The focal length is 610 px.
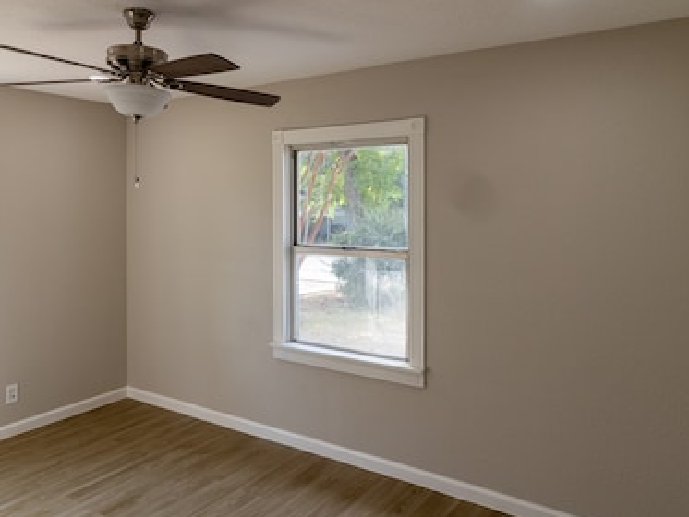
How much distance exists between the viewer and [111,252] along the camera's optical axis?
16.1ft

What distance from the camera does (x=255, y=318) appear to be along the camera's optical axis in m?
4.34

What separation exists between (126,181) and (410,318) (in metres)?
2.78

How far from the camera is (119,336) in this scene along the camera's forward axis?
5026mm

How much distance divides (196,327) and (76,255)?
1104 millimetres

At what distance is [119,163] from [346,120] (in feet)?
7.05

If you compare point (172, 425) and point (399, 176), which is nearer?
point (399, 176)

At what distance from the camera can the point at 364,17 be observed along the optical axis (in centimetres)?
280

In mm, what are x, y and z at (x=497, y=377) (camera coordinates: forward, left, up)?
(3412, -835, -661)

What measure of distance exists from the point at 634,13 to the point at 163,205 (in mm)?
3428

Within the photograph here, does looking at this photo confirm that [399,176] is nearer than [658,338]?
No

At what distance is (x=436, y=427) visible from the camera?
362cm

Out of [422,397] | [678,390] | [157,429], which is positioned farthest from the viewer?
[157,429]

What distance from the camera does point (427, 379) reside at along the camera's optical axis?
11.9 ft

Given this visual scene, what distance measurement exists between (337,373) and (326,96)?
1.80m

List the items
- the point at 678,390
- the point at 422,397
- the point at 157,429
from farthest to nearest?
the point at 157,429 > the point at 422,397 > the point at 678,390

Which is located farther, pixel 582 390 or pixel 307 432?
pixel 307 432

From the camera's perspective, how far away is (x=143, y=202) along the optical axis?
4921 millimetres

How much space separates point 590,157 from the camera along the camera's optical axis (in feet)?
10.2

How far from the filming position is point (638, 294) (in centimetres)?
303

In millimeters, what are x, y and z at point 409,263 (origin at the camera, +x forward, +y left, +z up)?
(3689, -378, -31)

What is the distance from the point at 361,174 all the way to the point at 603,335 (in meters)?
1.71

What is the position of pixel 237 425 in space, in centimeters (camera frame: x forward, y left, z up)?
(446, 81, -125)
